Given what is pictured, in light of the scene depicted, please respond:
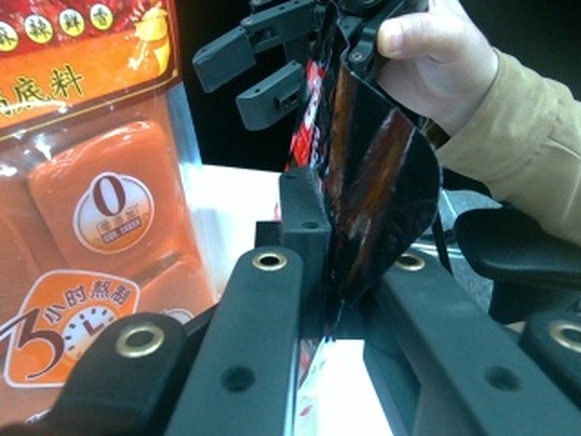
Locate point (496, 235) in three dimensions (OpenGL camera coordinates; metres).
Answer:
(0.198, -0.017, -0.379)

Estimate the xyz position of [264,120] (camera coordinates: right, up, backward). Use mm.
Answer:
(-15, 53, -217)

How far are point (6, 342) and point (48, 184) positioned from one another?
0.205 feet

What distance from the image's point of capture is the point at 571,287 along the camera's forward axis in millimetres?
356

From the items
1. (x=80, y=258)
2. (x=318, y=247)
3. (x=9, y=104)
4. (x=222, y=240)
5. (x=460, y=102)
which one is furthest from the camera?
(x=460, y=102)

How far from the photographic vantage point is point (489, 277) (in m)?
0.36

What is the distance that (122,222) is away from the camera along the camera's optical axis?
172 mm

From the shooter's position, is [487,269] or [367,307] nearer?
[367,307]

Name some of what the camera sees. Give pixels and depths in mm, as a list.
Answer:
- large packet (39, 226): 148 mm
- sachet (376, 191): 76 mm

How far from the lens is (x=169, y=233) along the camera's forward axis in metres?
0.20

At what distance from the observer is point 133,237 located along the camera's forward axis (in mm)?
178

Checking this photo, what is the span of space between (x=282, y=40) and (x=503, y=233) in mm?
277

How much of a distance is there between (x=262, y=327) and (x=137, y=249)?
139mm

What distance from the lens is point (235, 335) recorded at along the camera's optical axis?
0.195 feet

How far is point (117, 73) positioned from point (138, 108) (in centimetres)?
1.6

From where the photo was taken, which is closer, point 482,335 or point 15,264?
point 482,335

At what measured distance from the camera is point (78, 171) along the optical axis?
0.502 ft

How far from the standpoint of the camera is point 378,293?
0.253ft
